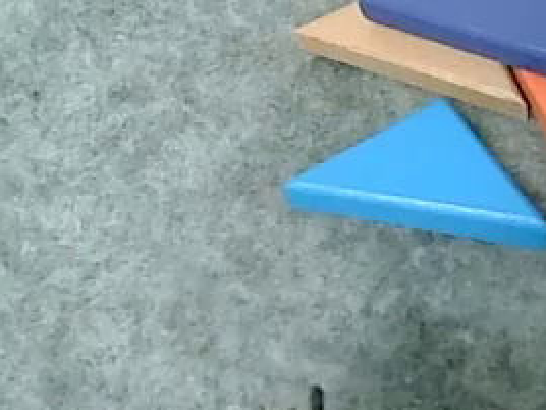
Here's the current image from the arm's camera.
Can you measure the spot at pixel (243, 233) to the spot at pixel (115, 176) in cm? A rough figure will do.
The estimated distance from the spot at pixel (115, 176) to the spot at pixel (243, 233) is 3 cm.
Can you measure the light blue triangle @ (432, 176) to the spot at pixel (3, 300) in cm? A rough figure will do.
The estimated distance from the spot at pixel (3, 300) to the light blue triangle @ (432, 176) is 8 cm.
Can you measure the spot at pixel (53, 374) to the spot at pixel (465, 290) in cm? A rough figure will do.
The estimated distance from the spot at pixel (465, 290) to the spot at pixel (53, 374) is 7 cm.
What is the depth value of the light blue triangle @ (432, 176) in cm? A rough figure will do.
Looking through the camera, the light blue triangle @ (432, 176) is about 15 cm away.
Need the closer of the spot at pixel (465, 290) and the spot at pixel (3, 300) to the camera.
Of the spot at pixel (465, 290) and the spot at pixel (3, 300), the shallower in depth is the spot at pixel (465, 290).
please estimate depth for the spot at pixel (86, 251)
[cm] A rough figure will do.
The spot at pixel (86, 251) appears at a camera distance of 17 cm.
